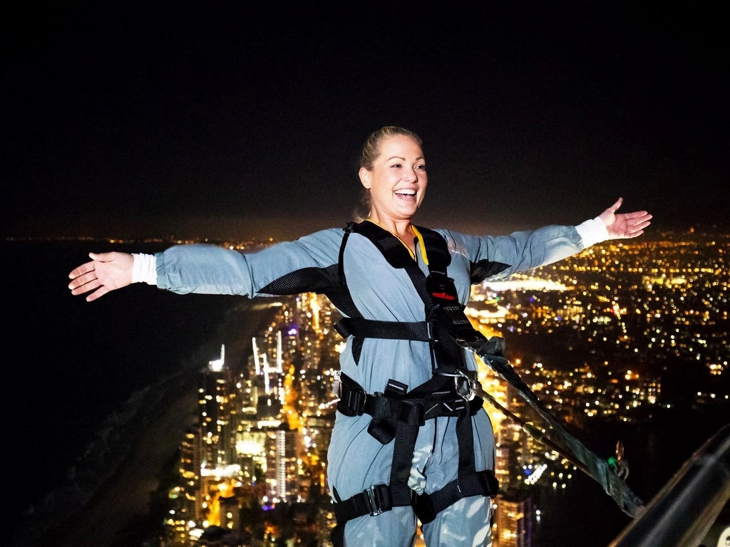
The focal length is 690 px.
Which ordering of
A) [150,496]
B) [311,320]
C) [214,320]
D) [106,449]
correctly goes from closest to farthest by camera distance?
1. [150,496]
2. [106,449]
3. [311,320]
4. [214,320]

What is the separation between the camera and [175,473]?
22.1 meters

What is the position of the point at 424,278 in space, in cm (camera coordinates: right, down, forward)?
(13, 1, 151)

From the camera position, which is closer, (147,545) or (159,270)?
(159,270)

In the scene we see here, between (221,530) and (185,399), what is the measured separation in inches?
701

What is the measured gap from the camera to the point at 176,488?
20.5m

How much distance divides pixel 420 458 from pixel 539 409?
34 centimetres

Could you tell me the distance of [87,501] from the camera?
72.1ft

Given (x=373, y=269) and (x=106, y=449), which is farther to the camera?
(x=106, y=449)

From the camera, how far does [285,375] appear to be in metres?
30.0

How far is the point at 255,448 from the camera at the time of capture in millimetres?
21688

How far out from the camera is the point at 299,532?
577 inches

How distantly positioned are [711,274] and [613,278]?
9.46 feet

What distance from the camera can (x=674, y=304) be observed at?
52.6 ft

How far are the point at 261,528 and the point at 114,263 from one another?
15.5 meters

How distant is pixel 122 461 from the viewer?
25.3 meters

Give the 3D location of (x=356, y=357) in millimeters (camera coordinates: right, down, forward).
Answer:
(-19, 183, 1483)

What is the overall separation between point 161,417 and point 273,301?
36.1 metres

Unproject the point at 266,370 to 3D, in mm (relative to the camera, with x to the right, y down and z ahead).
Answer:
(-4482, 4417, 31109)

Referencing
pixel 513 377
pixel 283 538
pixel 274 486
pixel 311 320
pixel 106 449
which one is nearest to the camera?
pixel 513 377

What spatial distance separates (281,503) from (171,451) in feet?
33.6

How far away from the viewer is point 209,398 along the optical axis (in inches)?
1024
